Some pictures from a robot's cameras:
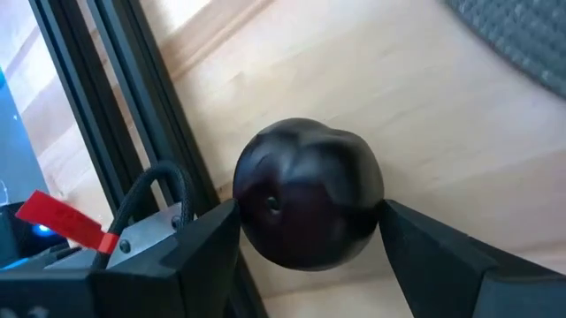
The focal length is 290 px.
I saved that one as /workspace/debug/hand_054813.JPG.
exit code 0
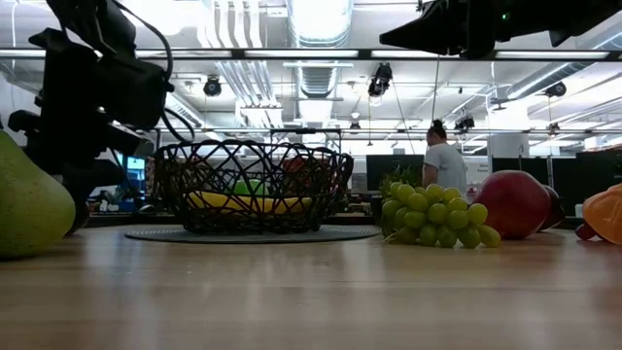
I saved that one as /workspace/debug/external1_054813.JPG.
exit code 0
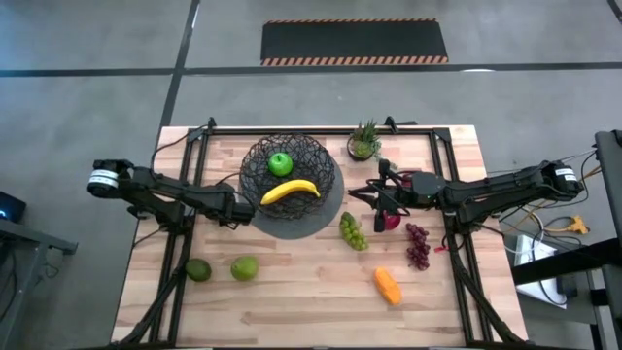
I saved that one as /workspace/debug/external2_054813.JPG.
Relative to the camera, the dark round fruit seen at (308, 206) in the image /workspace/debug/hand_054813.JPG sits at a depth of 92 millimetres.
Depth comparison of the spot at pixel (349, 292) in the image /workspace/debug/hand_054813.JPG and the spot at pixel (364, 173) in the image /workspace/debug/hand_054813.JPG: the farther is the spot at pixel (349, 292) in the image /workspace/debug/hand_054813.JPG.
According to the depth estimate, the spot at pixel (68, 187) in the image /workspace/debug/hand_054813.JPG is 228 millimetres from the camera.
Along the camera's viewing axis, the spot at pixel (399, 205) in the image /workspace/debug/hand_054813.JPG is 99 millimetres out.
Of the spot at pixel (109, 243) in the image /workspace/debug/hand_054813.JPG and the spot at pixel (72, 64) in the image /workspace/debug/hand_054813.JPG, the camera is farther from the spot at pixel (72, 64) in the image /workspace/debug/hand_054813.JPG.
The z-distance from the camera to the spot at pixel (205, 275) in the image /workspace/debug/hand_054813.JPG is 71 millimetres.
